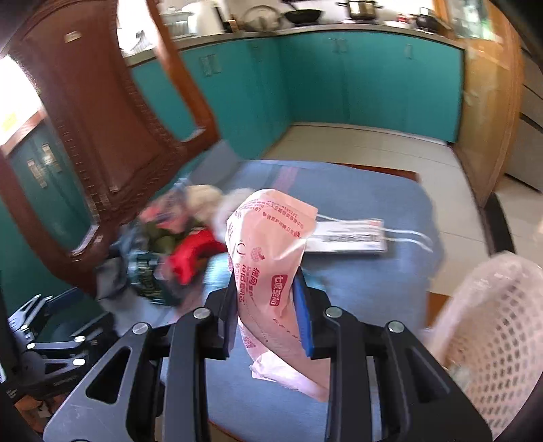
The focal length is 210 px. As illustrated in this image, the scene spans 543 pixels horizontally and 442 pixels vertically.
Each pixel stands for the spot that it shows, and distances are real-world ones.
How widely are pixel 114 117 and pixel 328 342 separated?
370mm

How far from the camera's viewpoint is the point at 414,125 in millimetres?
1069

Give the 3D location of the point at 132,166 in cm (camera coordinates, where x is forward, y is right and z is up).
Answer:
(27.0, -21.4, 8.6)

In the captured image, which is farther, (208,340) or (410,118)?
(410,118)

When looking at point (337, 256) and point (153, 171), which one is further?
point (153, 171)

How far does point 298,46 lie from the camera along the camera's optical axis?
1.020m

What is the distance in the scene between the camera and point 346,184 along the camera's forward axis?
0.294m

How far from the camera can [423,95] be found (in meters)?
0.879

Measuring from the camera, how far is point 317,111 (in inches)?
53.63

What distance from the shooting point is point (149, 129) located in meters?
0.285

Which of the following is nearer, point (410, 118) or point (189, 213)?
point (189, 213)

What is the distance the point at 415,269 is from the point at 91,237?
41.8 centimetres

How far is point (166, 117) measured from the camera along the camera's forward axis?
0.603 m

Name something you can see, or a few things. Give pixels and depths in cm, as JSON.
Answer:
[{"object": "pink paper bag", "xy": [272, 265], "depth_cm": 11.3}]

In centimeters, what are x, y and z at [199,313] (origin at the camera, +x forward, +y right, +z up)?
(7.6, -2.8, -3.8)

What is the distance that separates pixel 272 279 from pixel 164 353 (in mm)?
69

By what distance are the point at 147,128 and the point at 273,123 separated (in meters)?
1.115

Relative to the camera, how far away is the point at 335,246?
8.30 inches
